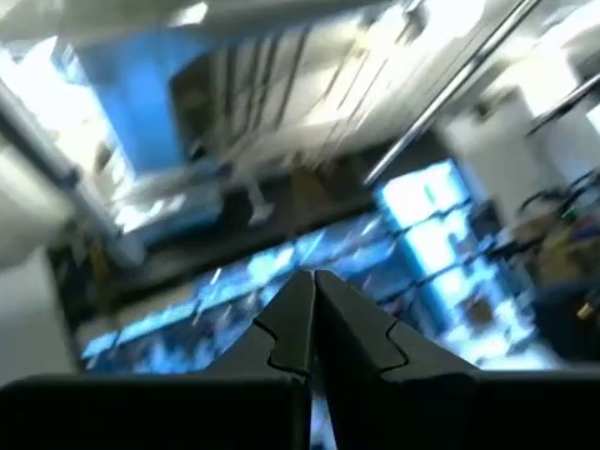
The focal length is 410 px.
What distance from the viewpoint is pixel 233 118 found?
3.136 meters

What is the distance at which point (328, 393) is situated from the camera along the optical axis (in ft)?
0.289

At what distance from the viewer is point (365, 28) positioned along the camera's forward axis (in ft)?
9.226

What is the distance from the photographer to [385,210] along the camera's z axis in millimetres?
4084

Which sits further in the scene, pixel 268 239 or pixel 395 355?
pixel 268 239

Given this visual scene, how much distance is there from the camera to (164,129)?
2.797 meters

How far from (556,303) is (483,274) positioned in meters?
0.624

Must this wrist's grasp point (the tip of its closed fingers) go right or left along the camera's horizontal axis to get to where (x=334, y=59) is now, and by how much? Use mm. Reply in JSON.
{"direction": "right", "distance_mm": 243}

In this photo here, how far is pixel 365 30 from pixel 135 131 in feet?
5.679

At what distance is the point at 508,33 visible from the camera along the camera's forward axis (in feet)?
10.231

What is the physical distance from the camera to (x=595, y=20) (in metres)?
3.358

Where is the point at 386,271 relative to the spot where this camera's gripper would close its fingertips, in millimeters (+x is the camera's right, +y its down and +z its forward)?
(813, 426, 3797)

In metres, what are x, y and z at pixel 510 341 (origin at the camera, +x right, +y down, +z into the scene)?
(1.776, 0.987, 3.501)

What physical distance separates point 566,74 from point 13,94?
4.238m

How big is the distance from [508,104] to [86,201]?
390.3cm

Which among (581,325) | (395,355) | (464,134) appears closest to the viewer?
(395,355)

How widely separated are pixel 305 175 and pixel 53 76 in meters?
2.497

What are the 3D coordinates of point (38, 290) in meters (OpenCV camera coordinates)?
(-2.070, 0.519, 3.109)

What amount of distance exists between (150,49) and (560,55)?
11.752 feet

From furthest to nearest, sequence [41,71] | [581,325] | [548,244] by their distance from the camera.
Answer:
[548,244]
[581,325]
[41,71]

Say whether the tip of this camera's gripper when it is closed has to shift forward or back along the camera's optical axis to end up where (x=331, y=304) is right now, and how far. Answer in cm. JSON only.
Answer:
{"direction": "back", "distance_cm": 2.5}

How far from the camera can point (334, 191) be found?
414.8 centimetres

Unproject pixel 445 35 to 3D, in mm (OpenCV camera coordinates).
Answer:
(1101, -1435, 3119)

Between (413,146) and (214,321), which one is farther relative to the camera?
(413,146)

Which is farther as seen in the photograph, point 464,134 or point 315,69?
point 464,134

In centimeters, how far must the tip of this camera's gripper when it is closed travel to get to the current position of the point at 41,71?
251.4

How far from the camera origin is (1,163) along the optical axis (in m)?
2.398
